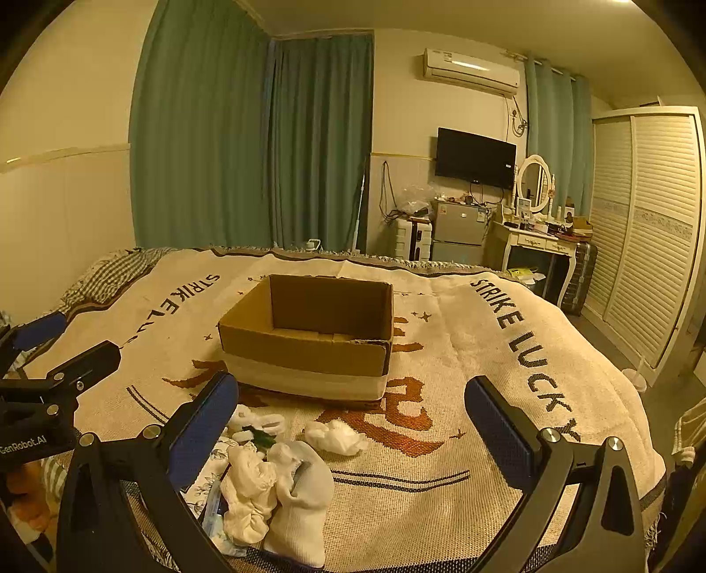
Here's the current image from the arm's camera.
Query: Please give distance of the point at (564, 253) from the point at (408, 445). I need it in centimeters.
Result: 225.7 centimetres
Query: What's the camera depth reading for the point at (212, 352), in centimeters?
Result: 42.9 centimetres
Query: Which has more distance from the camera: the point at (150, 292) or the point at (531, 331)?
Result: the point at (150, 292)
